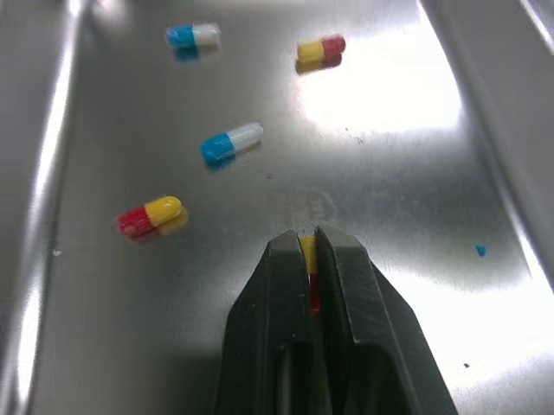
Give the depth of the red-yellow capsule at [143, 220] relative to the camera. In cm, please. 11 centimeters.
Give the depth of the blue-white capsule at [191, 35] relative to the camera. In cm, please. 14 centimeters.
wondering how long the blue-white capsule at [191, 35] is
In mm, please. 22 millimeters.
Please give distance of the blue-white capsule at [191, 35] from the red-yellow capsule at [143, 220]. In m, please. 0.08 meters.
